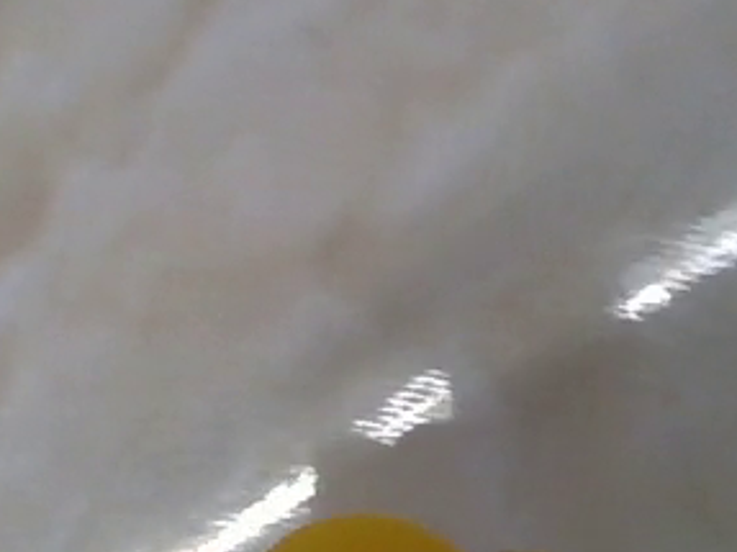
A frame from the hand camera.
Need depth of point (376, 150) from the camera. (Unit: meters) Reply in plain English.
Looking through the camera, point (376, 150) is about 0.144m away.
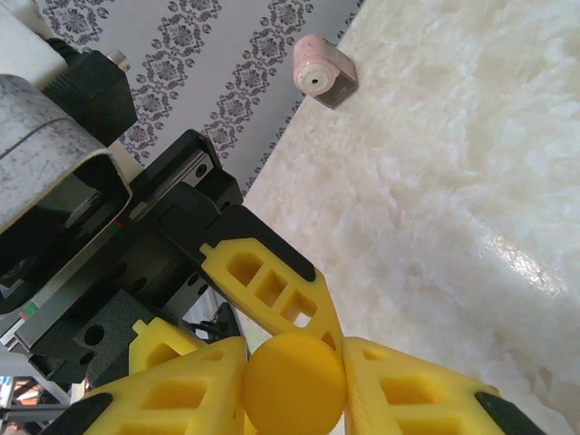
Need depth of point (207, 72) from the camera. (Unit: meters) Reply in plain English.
Looking through the camera, point (207, 72) is about 0.599m away.
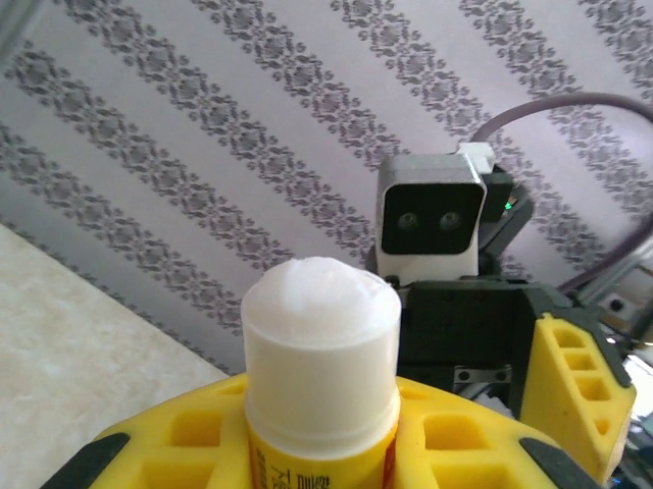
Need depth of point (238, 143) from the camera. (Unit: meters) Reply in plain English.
Looking through the camera, point (238, 143) is about 0.657m away.
